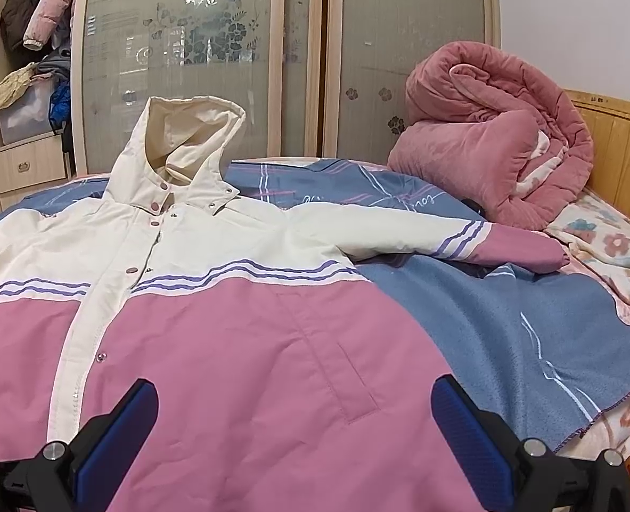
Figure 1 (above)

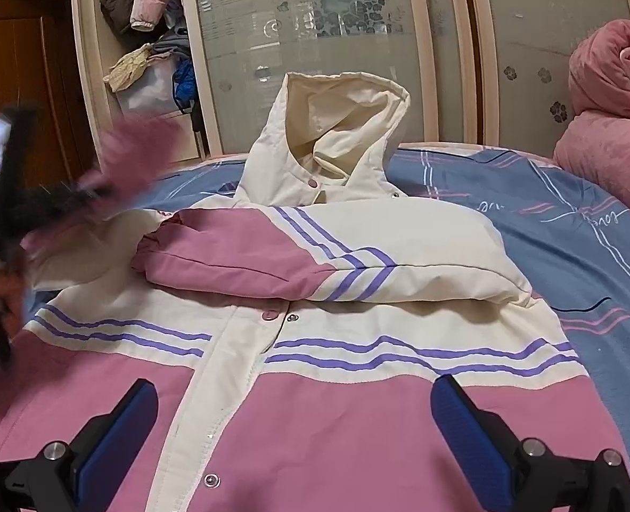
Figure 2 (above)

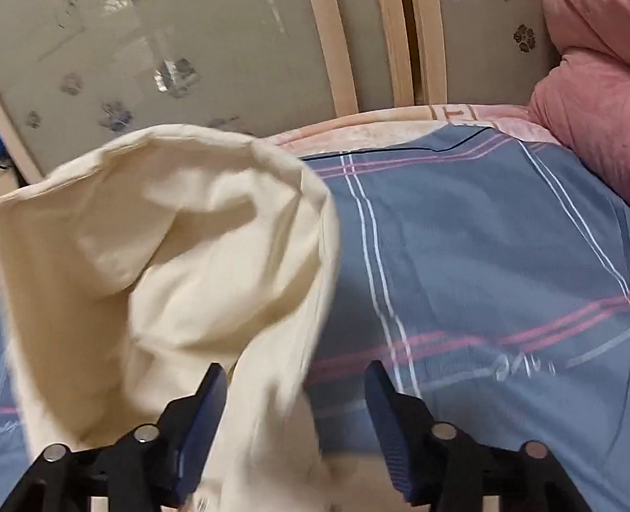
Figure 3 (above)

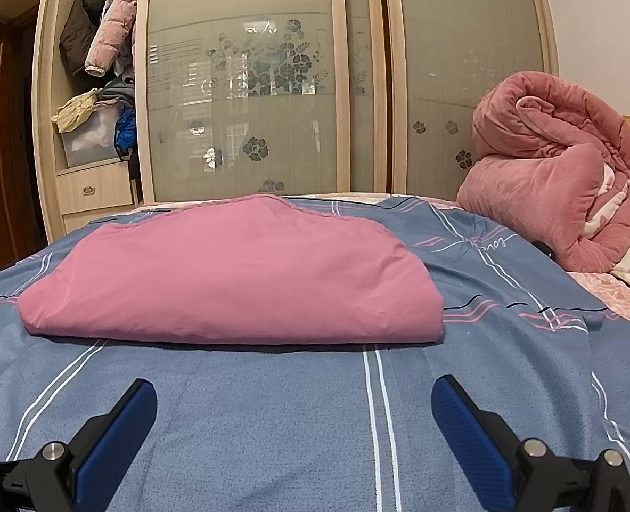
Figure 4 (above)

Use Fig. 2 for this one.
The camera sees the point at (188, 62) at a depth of 40.7 inches.
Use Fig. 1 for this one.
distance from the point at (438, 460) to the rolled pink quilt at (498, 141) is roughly 30.7 inches
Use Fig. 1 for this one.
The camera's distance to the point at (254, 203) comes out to 22.4 inches.
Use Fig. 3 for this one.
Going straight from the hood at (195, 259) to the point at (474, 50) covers 30.6 inches.
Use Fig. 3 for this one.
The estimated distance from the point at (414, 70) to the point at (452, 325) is 25.1 inches.
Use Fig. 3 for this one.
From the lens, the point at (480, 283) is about 12.2 inches away.
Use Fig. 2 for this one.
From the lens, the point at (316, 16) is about 34.6 inches away.
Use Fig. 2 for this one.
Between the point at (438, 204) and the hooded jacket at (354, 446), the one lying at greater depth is the point at (438, 204).
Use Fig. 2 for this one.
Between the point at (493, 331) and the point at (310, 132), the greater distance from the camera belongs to the point at (310, 132).
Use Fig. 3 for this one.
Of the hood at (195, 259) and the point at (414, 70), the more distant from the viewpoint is the point at (414, 70).
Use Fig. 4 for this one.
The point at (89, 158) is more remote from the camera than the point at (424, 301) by 33.2 inches.
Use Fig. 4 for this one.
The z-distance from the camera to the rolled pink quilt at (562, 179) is 24.2 inches.
